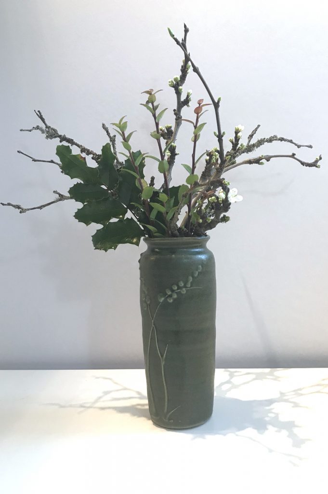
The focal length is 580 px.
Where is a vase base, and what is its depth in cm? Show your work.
Position in the image: (178, 426)
Edges: (154, 425), (209, 419)
Span in pixels = sqrt((209 - 154)^2 + (425 - 419)^2) = 55 px
Physical span ≈ 7.2 cm
Distance from the camera = focal length * physical span / span in pixels = 580 * 7.2 / 55 = 75.9 cm
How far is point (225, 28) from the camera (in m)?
0.95
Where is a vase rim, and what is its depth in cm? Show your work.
Position in the image: (176, 240)
Edges: (143, 241), (209, 239)
Span in pixels = sqrt((209 - 143)^2 + (241 - 239)^2) = 66 px
Physical span ≈ 8.4 cm
Distance from the camera = focal length * physical span / span in pixels = 580 * 8.4 / 66 = 73.8 cm
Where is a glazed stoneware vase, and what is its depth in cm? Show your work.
Position in the image: (179, 330)
Edges: (176, 238), (180, 428)
Span in pixels = sqrt((180 - 176)^2 + (428 - 238)^2) = 190 px
Physical span ≈ 24.5 cm
Distance from the camera = focal length * physical span / span in pixels = 580 * 24.5 / 190 = 74.8 cm
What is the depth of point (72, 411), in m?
0.82
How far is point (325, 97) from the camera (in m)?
0.95
